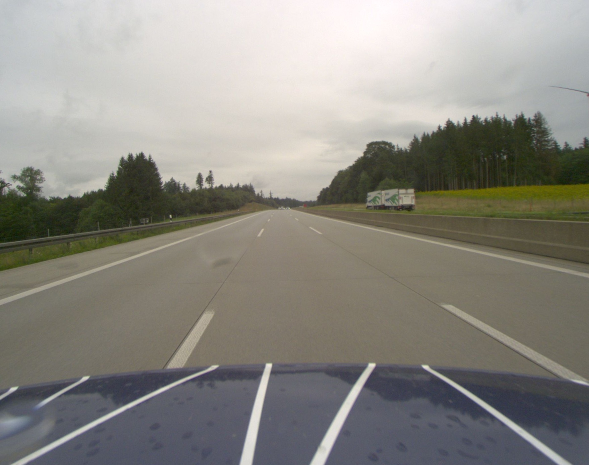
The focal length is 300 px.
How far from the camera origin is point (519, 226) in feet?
33.0

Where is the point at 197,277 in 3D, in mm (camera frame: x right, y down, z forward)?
(-2479, 1115, 7551)

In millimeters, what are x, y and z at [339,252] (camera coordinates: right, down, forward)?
(1502, 660, 10942)

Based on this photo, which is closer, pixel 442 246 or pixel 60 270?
pixel 60 270

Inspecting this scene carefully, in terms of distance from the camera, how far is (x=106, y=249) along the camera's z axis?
13.3 meters

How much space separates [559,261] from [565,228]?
0.87 meters

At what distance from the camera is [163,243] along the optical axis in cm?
1533

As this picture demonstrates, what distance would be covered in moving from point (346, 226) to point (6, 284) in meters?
19.9

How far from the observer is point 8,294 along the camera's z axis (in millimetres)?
6274

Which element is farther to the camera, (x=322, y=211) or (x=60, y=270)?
(x=322, y=211)

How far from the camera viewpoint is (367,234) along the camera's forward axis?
17.0m

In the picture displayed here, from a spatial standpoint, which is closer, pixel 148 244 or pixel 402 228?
pixel 148 244

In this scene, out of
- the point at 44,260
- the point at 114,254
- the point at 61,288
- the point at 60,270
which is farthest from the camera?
the point at 114,254

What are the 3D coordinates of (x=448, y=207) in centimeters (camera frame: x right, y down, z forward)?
(2525, -435, 5309)

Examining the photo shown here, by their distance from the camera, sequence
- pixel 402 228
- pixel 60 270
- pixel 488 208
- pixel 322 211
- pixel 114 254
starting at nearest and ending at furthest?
pixel 60 270
pixel 114 254
pixel 402 228
pixel 488 208
pixel 322 211

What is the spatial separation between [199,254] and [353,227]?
521 inches

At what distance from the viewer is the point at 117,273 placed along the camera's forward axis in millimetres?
8156

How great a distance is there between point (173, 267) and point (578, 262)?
1056 centimetres

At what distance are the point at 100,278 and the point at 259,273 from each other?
4085 millimetres

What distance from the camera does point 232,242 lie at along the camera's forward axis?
1500 centimetres

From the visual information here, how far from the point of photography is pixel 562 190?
67928 millimetres

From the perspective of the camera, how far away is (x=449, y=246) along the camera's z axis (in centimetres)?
1188

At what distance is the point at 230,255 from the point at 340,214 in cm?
2752
